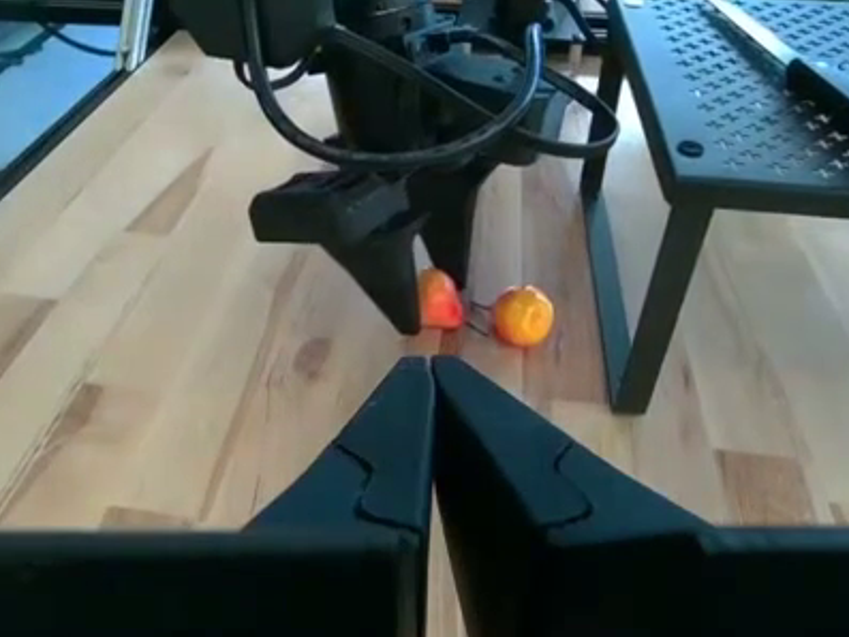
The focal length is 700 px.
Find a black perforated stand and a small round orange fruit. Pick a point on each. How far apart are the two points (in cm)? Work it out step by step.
Black perforated stand: pixel (751, 150), depth ≈ 26.7 cm
Small round orange fruit: pixel (522, 311), depth ≈ 36.0 cm
Difference across the image ≈ 9.7 cm
Depth difference = 36.0 - 26.7 = 9.3 cm
Distance = √(difference across the image² + depth difference²) = √(9.7² + 9.3²) = 13.4 cm
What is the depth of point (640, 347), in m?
0.31
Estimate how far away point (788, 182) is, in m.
0.25
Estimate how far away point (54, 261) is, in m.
0.43
